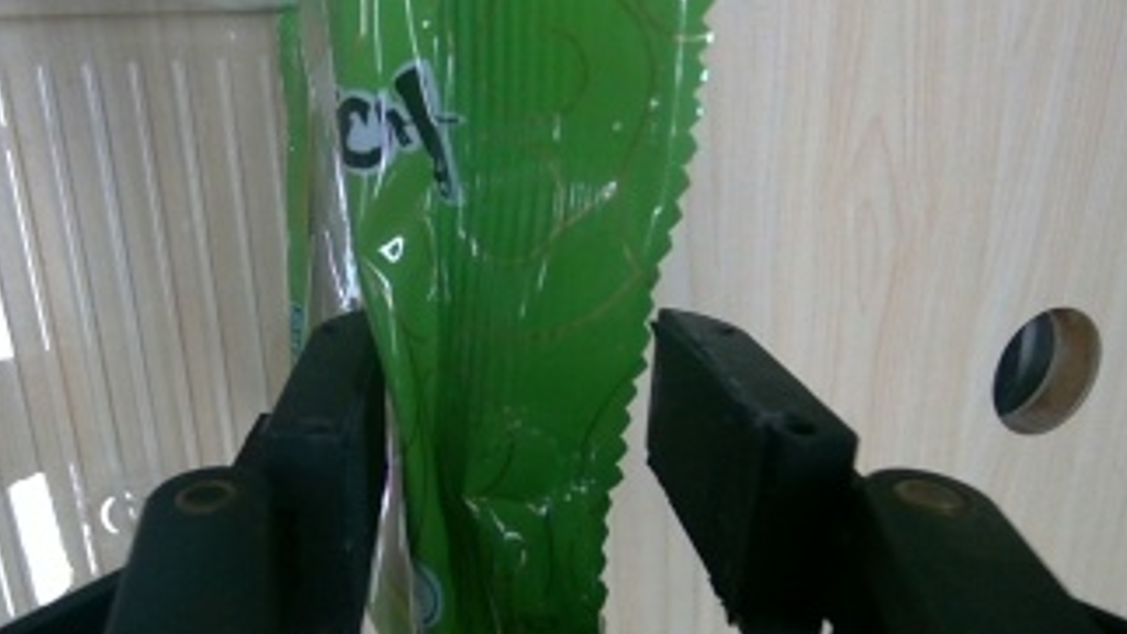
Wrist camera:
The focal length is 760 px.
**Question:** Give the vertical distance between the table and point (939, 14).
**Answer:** It's 0.000 meters up.

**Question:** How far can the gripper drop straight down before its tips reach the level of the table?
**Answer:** I'd estimate 0.105 meters.

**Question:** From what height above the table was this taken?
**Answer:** The camera is at 0.207 meters.

